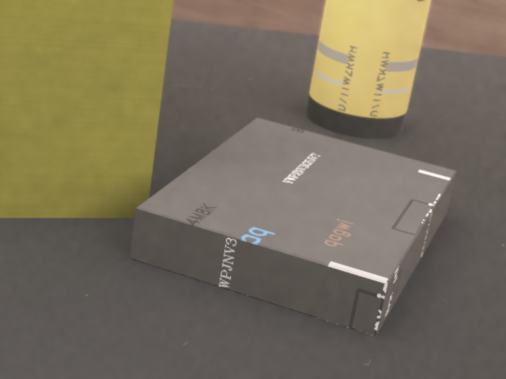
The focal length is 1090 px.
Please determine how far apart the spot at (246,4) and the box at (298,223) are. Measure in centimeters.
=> 279.2 cm
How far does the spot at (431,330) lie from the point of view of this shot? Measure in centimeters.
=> 49.5 cm
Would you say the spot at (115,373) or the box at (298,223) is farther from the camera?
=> The box at (298,223)
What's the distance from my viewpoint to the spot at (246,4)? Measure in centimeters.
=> 324.8 cm
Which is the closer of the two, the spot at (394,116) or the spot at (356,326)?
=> The spot at (356,326)
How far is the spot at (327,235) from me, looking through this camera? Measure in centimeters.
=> 50.6 cm
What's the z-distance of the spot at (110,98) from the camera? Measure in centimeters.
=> 52.6 cm
